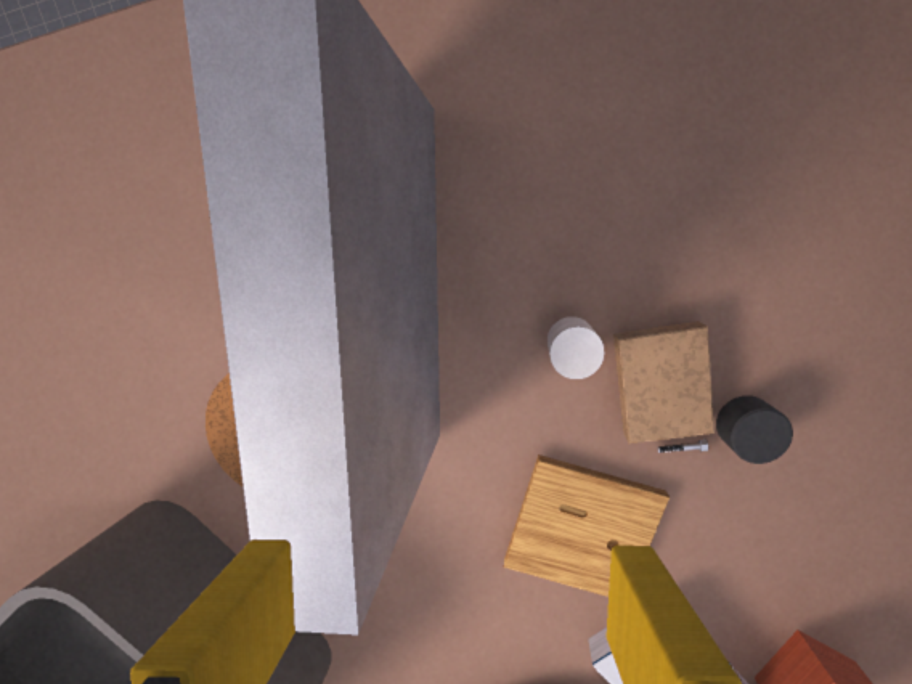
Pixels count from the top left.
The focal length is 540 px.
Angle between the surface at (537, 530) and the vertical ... 90°
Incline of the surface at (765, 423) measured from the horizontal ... 0°
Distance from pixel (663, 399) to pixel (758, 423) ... 1.9 inches
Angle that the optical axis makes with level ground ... 77°
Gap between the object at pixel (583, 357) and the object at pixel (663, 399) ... 0.4 inches
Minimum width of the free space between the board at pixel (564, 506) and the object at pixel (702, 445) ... 0.9 inches
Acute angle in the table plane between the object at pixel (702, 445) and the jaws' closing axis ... 9°
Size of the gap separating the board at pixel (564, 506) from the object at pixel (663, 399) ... 1.1 inches
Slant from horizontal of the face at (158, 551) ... 90°
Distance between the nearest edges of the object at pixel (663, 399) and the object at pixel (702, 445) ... 0.3 inches
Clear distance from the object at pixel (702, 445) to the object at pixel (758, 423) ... 0.3 inches
